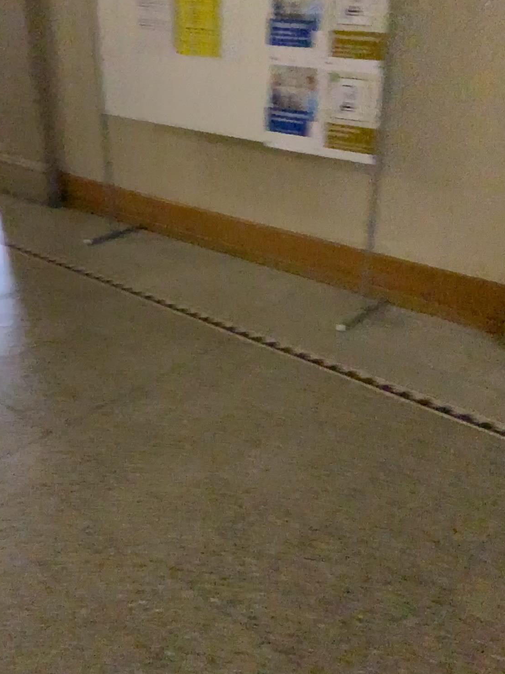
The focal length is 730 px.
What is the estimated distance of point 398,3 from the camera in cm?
300

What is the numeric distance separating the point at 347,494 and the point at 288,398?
1.96 feet

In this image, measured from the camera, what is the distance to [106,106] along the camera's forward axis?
4208mm

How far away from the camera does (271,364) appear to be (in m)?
3.05

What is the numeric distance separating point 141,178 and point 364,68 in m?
1.97

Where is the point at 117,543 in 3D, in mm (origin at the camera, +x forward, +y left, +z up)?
(2083, 387, -588)

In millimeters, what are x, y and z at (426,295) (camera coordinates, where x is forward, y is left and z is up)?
(3496, -831, 199)

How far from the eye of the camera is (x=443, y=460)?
8.02 feet

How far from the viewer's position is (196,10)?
11.6 feet

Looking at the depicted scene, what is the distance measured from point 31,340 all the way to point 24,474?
3.31 ft

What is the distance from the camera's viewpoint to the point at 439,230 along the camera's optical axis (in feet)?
11.1

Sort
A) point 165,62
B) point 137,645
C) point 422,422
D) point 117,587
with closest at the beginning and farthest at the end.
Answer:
point 137,645 < point 117,587 < point 422,422 < point 165,62

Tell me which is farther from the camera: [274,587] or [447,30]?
[447,30]

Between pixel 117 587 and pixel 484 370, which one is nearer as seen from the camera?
pixel 117 587

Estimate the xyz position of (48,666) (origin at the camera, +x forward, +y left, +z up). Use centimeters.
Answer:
(171, 48, -77)

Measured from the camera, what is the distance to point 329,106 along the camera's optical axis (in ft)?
10.6

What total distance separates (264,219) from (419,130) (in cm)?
107

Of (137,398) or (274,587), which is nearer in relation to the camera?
(274,587)

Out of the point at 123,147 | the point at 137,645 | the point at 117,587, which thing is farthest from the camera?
the point at 123,147

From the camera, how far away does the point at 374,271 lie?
369 centimetres

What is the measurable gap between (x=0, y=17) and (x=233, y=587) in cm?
432

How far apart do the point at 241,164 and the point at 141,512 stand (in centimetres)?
241

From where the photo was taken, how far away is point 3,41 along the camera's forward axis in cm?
483
